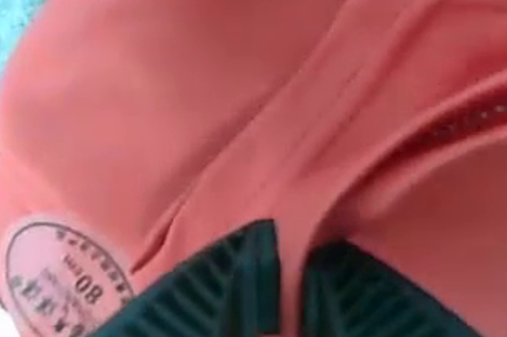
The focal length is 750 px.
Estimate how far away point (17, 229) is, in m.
0.162
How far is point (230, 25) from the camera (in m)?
0.145
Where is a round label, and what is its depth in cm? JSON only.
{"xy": [69, 286], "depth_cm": 16.1}
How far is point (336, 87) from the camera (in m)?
0.140
